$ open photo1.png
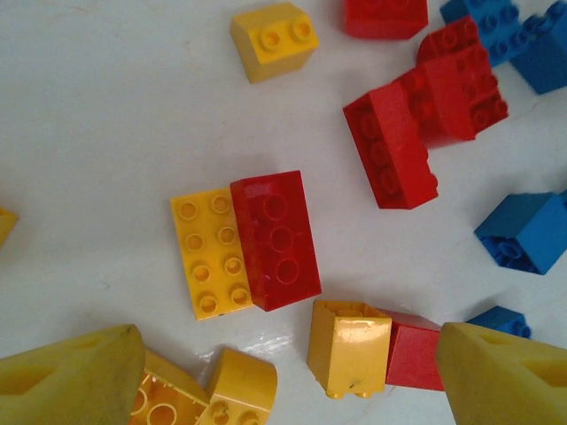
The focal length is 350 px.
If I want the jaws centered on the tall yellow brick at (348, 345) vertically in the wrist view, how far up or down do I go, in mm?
Estimate: 61 mm down.
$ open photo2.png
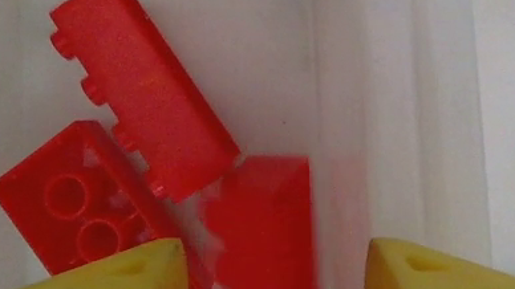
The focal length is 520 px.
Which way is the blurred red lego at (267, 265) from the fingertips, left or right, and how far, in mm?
That's 2 mm left.
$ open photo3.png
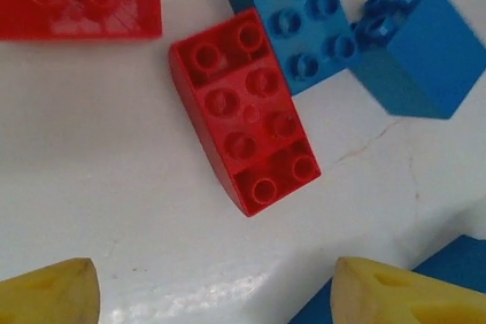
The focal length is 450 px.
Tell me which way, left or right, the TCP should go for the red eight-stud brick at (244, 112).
right
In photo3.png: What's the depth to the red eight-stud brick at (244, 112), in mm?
Its depth is about 149 mm.
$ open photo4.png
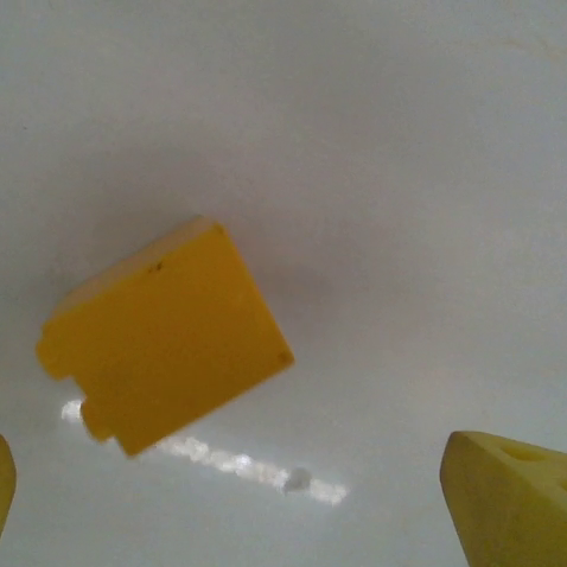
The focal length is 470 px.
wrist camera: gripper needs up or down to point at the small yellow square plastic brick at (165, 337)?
Needs to go up.
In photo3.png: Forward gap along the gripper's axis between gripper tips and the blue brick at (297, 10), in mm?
Roughly 80 mm ahead of the tips.
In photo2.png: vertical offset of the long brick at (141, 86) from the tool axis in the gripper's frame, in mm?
Just 8 mm up.
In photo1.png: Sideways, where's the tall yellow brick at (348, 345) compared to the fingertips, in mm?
It's 30 mm right.
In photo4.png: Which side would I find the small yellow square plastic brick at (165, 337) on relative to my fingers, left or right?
Left, I think.
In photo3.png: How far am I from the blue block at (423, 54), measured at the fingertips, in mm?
Estimated at 111 mm.
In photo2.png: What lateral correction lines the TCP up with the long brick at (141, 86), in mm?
36 mm left or so.
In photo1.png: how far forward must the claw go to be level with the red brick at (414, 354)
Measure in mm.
I'd say 62 mm.
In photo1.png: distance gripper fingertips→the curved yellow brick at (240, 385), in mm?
97 mm away.
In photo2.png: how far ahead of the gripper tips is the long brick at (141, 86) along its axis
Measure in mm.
55 mm forward.
